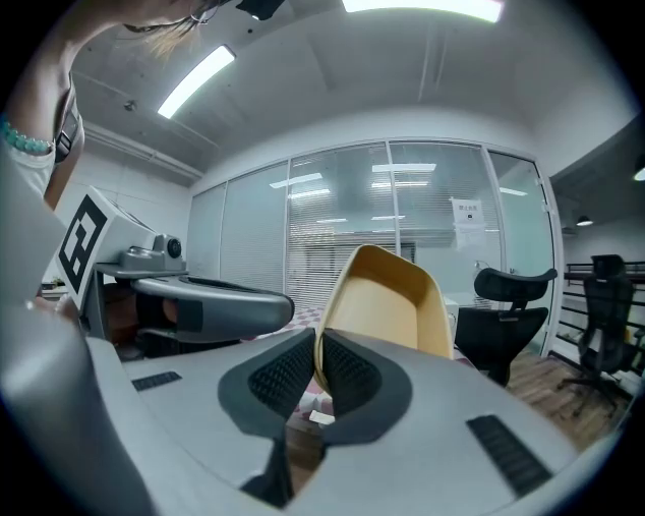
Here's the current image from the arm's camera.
The depth offset of pixel x=228, y=270 relative to pixel x=388, y=280 is 1.63m.
From the lens, pixel x=356, y=181 is about 1.35m away.
Pixel x=262, y=202 has a depth from the camera of 1.69m.
